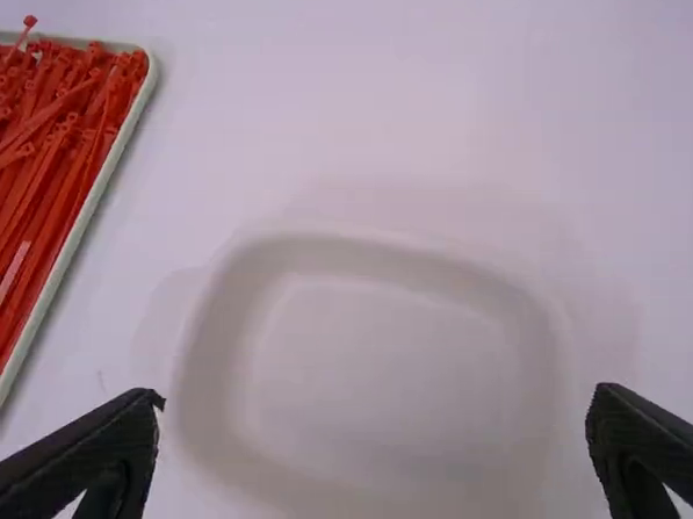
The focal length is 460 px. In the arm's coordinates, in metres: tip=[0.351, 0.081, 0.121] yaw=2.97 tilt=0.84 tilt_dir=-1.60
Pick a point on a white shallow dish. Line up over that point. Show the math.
White shallow dish: at (16, 362)
Where the gripper would land: (424, 420)
Error right in the image ~ -0.249 m
Error up in the image ~ 0.034 m
Image right, in the arm's axes = (cos(yaw), sin(yaw)) = (cos(2.97), sin(2.97)) = (-0.985, 0.171)
Image up, in the arm's axes = (-sin(yaw), cos(yaw)) = (-0.171, -0.985)
Move = error right * image right + error up * image up = -0.249 * (-0.985, 0.171) + 0.034 * (-0.171, -0.985) = (0.239, -0.076) m
Target = tip + move = (0.351, 0.081) + (0.239, -0.076) = (0.590, 0.005) m
Length of the move = sqrt(0.239**2 + (-0.076)**2) = 0.251 m
Lined up already (within 0.02 m)? 0.251 >= 0.02, so no
